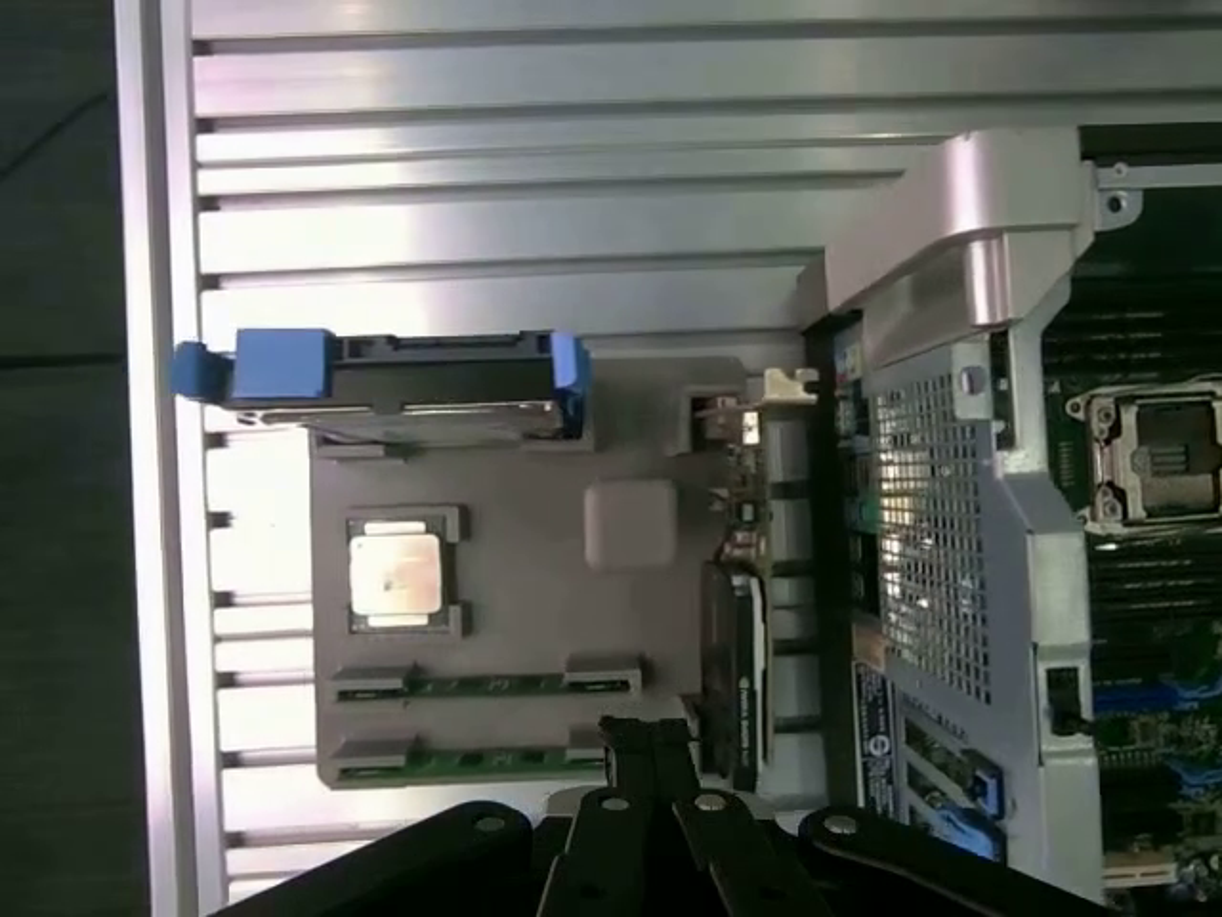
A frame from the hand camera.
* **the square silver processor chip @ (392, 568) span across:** 1.7in
